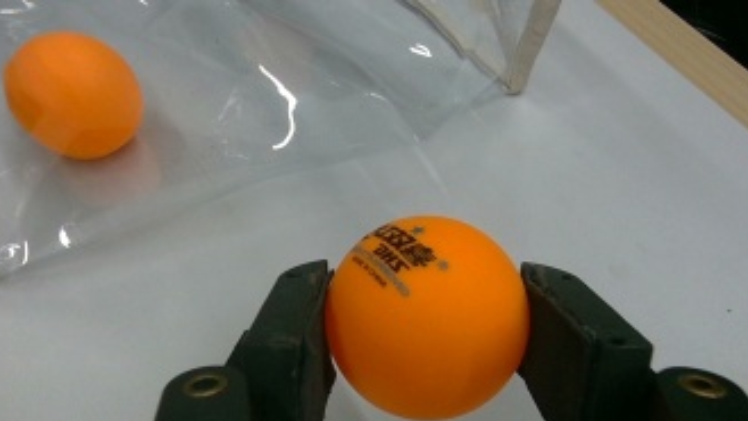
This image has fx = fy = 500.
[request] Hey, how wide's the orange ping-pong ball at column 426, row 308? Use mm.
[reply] About 32 millimetres.
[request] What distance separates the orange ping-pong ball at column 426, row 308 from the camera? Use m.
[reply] About 0.070 metres.
